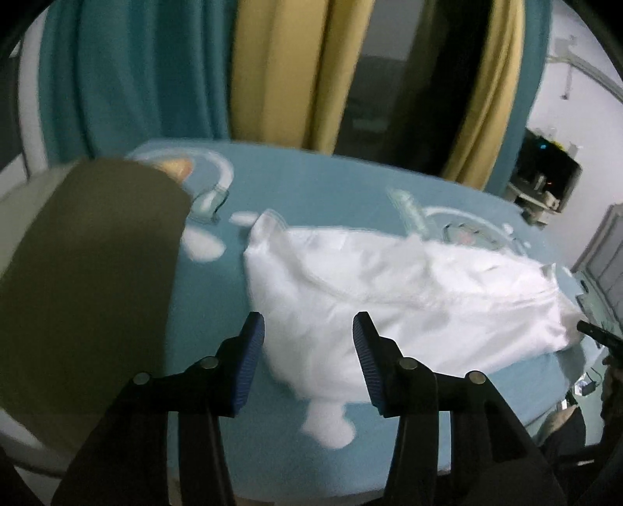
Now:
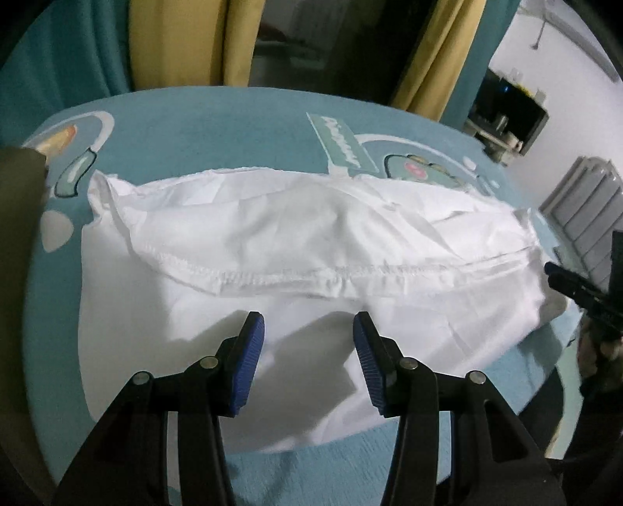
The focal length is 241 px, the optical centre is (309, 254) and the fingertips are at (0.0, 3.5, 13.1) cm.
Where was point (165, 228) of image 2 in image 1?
[314, 262]
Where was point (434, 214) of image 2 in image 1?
[480, 267]
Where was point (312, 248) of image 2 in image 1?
[414, 283]
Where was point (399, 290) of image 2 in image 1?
[460, 308]
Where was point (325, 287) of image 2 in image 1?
[422, 303]
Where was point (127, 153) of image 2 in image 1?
[255, 198]
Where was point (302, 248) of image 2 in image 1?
[407, 282]
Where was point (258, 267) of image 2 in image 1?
[383, 292]
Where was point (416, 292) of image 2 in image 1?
[469, 310]
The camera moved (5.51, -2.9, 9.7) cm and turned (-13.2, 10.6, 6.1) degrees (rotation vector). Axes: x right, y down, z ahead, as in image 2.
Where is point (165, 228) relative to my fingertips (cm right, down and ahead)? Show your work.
Match in image 1: (314, 262)
Lens distortion: too large to triangulate
Depth by eye ≈ 14.5 cm
Right of the camera ≈ -10.0 cm
Down from the camera ≈ -1.8 cm
From the fingertips = (right, down, depth) − fingertips = (-10.0, -1.8, 14.5) − (0.0, 3.5, 13.1) = (-10.0, -5.3, 1.4) cm
Is that point where the fingertips would close? no
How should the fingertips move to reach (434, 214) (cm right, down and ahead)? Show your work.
Match in image 1: (480, 267)
Lens distortion: too large to triangulate
Depth by eye ≈ 21.7 cm
Right of the camera ≈ 12.6 cm
Down from the camera ≈ -4.1 cm
From the fingertips = (right, down, depth) − fingertips = (12.6, -4.1, 21.7) − (0.0, 3.5, 13.1) = (12.6, -7.6, 8.6) cm
Is that point where the fingertips would close? no
